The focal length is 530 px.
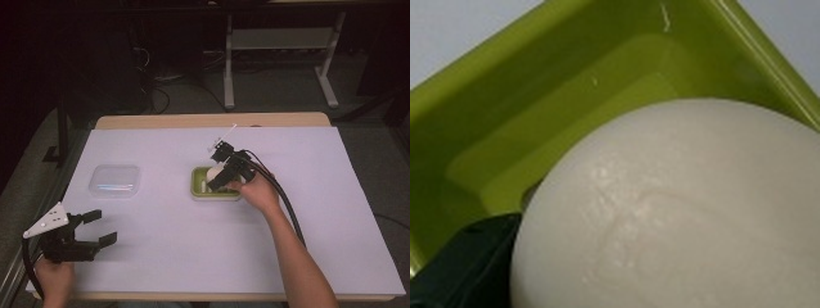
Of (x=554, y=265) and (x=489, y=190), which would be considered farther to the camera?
(x=489, y=190)

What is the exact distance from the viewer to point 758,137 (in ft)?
0.249

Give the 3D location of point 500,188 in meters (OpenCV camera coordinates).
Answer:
(-0.030, 0.009, 0.141)

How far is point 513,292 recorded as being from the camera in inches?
3.04

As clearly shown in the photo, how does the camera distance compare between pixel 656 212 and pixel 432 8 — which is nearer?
pixel 656 212

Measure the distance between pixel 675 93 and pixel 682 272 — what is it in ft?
0.279

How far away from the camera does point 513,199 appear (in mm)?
141

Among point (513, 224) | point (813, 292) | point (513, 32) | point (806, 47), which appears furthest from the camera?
point (806, 47)

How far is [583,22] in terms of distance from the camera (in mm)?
127

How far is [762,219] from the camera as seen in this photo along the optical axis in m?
0.068

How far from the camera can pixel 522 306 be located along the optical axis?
75 mm

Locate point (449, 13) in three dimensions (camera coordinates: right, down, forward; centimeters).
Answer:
(-5.0, -4.3, 17.0)

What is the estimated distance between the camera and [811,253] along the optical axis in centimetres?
6.7

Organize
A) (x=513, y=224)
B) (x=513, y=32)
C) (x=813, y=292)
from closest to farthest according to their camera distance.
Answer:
(x=813, y=292) → (x=513, y=224) → (x=513, y=32)

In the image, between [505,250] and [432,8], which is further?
[432,8]

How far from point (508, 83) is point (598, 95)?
26 mm

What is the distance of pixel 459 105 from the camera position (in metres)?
0.125

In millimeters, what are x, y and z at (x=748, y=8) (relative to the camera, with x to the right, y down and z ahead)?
(39, -42, 156)

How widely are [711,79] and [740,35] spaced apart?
0.061ft

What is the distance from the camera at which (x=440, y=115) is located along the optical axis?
12.3 cm

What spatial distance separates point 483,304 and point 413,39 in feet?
0.392

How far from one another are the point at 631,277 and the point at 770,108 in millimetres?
64
